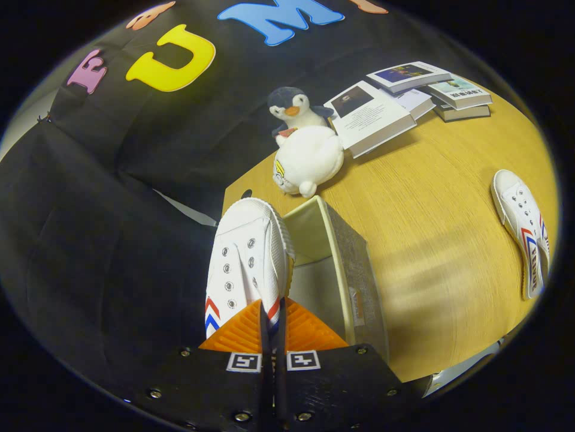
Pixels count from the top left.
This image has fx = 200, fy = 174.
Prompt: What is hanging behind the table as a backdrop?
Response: A black cloth with colourful letters on it is behind the table.

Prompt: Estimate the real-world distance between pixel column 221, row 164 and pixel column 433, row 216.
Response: 81.0 cm

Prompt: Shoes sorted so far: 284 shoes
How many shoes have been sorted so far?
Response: 284 shoes

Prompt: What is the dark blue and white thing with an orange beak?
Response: It is a plush penguin toy.

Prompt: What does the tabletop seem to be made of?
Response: It seems to be made of wood or a wood-look laminate.

